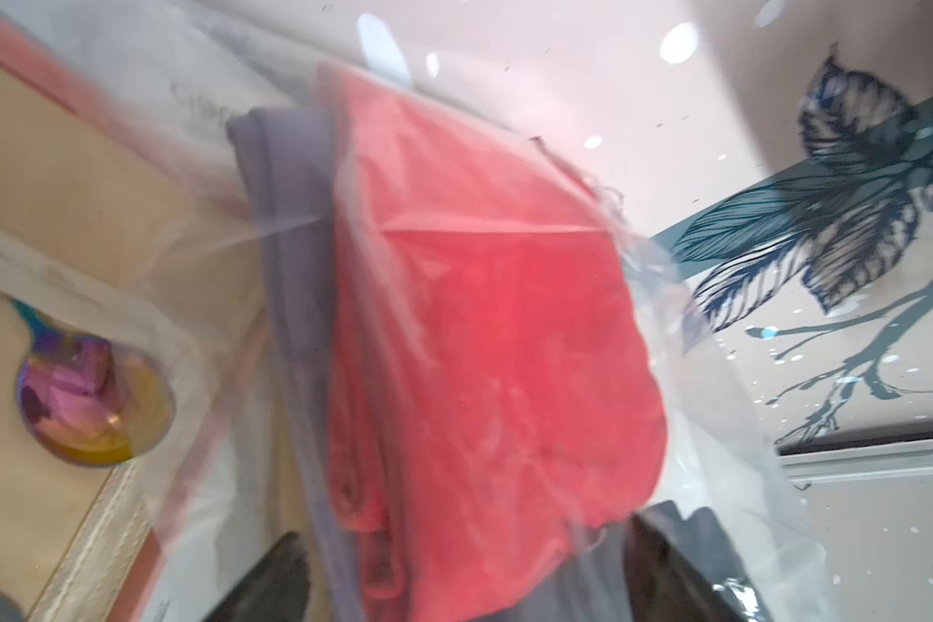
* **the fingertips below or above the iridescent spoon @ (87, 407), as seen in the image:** Below.
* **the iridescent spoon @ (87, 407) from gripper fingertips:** 147 millimeters.
